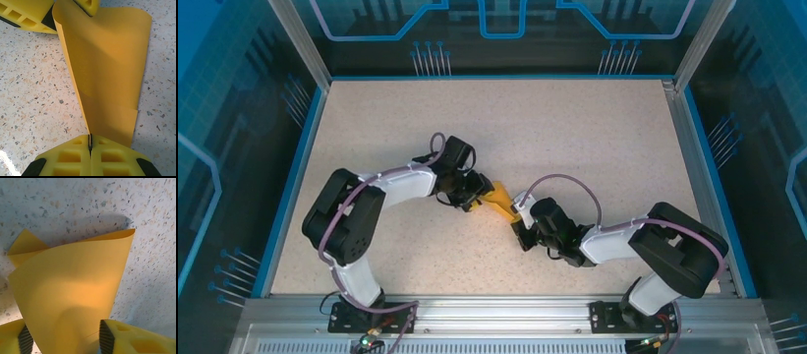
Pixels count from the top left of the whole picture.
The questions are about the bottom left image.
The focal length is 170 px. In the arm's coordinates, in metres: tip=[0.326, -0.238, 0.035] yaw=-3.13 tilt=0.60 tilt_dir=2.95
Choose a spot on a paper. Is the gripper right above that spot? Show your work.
Paper: at (73, 286)
Spot straight below the gripper: (58, 316)
Offset right in the image ≈ 0.013 m
Offset up in the image ≈ 0.015 m
Image right, in the arm's axes = (cos(yaw), sin(yaw)) = (cos(-3.13), sin(-3.13)) = (-1.000, -0.012)
Image up, in the arm's axes = (-sin(yaw), cos(yaw)) = (0.012, -1.000)
Move = offset right × image right + offset up × image up = 0.013 × (-1.000, -0.012) + 0.015 × (0.012, -1.000) = (-0.013, -0.015) m
New position = tip + move = (0.326, -0.238) + (-0.013, -0.015) = (0.313, -0.253) m
Distance to move = √((-0.013)² + (-0.015)²) = 0.01985 m
Lined up (within 0.02 m)? 0.01985 < 0.02, so yes
